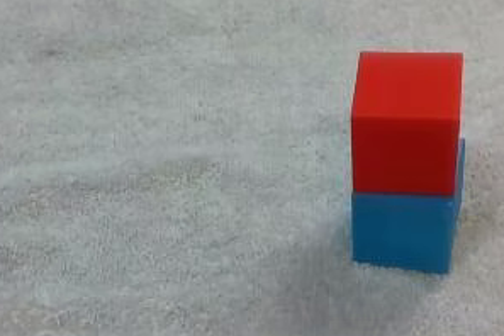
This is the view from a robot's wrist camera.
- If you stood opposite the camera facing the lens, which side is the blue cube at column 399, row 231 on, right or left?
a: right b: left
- b
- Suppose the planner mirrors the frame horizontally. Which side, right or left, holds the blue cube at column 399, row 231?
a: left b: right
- a
